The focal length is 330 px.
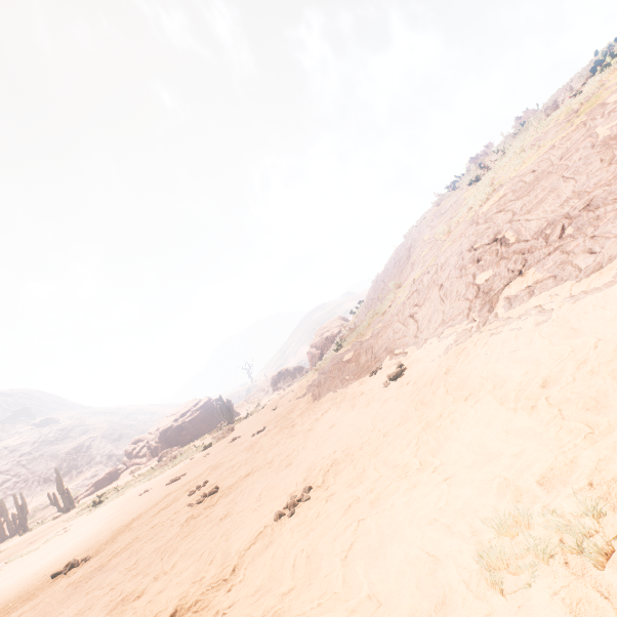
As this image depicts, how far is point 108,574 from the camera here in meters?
4.77

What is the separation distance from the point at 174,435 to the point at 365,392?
3816 centimetres

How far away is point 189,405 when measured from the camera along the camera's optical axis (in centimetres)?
4470

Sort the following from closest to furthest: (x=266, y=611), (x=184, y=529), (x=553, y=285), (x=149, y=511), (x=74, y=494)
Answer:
1. (x=266, y=611)
2. (x=553, y=285)
3. (x=184, y=529)
4. (x=149, y=511)
5. (x=74, y=494)

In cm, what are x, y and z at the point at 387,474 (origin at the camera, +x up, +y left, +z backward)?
(-171, -82, -333)

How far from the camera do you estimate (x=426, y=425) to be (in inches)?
157

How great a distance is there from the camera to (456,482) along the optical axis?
8.36 feet

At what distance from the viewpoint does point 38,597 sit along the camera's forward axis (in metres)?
5.48

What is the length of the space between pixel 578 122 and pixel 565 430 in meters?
7.63

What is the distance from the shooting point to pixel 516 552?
1.64 meters

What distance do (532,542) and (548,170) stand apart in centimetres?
733

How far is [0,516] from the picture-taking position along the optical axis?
110 feet

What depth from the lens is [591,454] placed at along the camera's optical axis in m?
2.00

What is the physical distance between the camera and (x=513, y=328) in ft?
15.1

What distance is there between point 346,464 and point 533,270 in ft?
13.9

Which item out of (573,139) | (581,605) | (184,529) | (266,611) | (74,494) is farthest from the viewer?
(74,494)

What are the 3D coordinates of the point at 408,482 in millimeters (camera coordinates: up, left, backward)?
(-1551, -889, -2873)

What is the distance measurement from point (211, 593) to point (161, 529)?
12.8 feet

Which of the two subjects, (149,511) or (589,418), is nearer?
(589,418)

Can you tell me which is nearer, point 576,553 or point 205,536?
point 576,553

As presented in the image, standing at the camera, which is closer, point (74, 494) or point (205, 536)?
point (205, 536)

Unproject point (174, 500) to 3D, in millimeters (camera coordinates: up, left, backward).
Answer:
(-4693, 3252, -7885)

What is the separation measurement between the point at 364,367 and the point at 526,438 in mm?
7549
